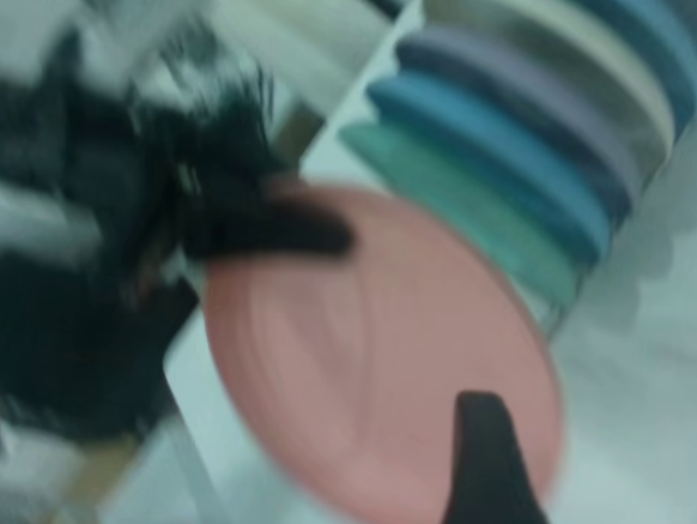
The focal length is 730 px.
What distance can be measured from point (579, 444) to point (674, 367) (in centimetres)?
7.6

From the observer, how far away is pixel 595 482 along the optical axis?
451 millimetres

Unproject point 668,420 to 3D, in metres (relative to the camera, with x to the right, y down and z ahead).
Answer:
(0.189, 0.094, 0.436)

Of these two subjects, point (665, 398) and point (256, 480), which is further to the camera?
point (256, 480)

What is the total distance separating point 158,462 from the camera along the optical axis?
0.856 meters

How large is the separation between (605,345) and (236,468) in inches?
16.05

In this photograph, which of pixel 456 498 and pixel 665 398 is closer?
pixel 456 498

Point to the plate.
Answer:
[373, 351]

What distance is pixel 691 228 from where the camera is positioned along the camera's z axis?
1.548ft

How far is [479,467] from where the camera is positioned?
3.86 inches

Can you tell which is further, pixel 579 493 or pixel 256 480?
pixel 256 480

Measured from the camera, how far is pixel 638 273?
48.8cm

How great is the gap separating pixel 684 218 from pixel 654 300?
0.057 metres

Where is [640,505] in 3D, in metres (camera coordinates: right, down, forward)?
(0.169, 0.141, 0.428)

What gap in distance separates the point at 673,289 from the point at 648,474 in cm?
11.7

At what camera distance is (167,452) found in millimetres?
850

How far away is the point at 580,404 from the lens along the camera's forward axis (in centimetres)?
48.1

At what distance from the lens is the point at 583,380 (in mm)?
486
